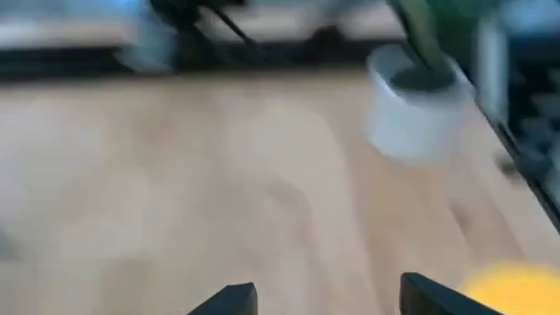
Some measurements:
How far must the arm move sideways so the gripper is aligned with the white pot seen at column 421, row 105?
Right by 11.7 centimeters.

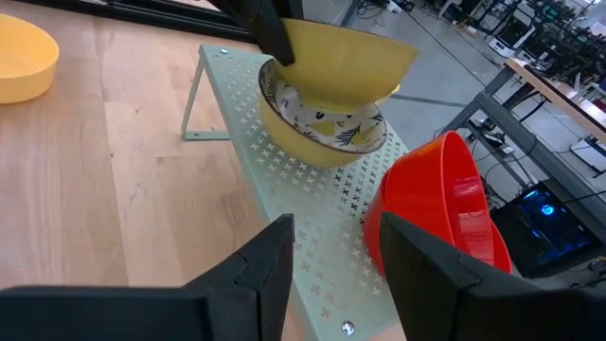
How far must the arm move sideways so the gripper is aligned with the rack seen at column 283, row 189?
Left by 2.8 centimeters.

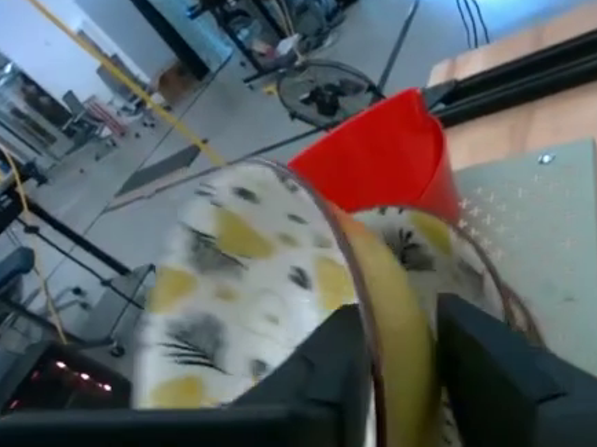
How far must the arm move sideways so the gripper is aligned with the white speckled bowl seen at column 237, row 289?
Left by 5.1 centimeters.

